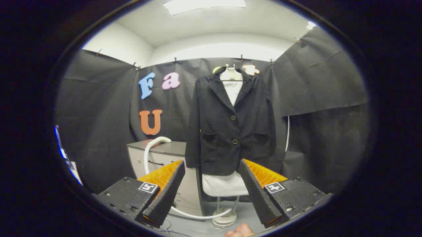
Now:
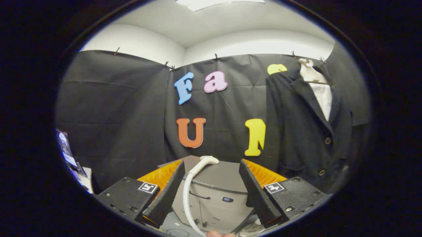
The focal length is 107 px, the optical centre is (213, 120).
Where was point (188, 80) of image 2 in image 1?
[150, 79]
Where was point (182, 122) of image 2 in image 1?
[143, 113]
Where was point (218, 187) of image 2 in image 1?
[165, 151]
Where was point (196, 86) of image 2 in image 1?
[156, 84]
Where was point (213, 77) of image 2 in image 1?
[169, 77]
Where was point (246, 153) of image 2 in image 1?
hidden
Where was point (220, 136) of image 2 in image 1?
[172, 123]
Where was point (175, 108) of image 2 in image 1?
[138, 102]
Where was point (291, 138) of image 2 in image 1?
[203, 116]
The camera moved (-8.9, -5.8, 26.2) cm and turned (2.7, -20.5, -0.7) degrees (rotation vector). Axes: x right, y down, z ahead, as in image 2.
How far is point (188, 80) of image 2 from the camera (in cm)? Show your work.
Same point in image 1: (150, 79)
Lens distortion: too large to triangulate
Depth ≈ 95.5 cm
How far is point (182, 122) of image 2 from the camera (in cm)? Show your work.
Same point in image 1: (143, 113)
Lens distortion: too large to triangulate
Depth ≈ 94.9 cm
